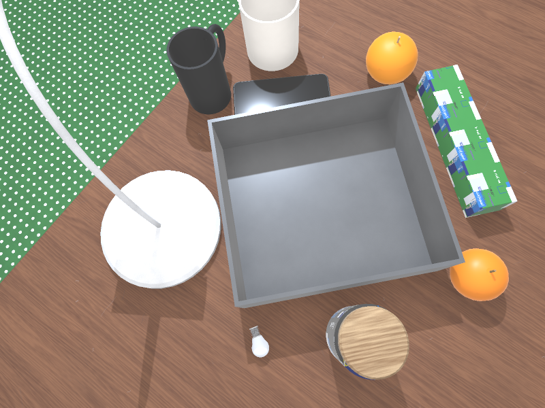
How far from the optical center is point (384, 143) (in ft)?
1.71

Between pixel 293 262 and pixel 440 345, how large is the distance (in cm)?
20.2

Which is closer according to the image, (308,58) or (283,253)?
(283,253)

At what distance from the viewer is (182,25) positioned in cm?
168.1

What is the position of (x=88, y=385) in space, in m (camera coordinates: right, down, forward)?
(-0.227, 0.225, 0.450)

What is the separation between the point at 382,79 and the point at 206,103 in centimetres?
25.4

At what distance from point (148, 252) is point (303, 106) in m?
0.28

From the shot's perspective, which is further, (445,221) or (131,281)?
(131,281)

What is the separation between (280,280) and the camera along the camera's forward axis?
472mm

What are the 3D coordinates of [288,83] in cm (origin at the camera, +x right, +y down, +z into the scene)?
(2.4, -18.3, 55.3)

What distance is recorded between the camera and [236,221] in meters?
0.50

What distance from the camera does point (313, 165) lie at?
0.52 m

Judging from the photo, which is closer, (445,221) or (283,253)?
(445,221)

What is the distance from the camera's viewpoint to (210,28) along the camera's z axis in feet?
1.59

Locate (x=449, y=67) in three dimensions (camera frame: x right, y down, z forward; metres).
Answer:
(0.247, -0.190, 0.508)

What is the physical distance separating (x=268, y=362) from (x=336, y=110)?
0.33 meters

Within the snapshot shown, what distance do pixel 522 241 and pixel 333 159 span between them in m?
0.27

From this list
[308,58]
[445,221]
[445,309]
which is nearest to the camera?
[445,221]

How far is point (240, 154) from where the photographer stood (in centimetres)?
52.8

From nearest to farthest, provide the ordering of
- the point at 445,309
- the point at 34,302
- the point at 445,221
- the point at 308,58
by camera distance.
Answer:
the point at 445,221 → the point at 445,309 → the point at 34,302 → the point at 308,58

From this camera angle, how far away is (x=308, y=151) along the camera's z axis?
52.3cm

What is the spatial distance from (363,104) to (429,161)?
11.8cm

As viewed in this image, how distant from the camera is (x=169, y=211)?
492mm
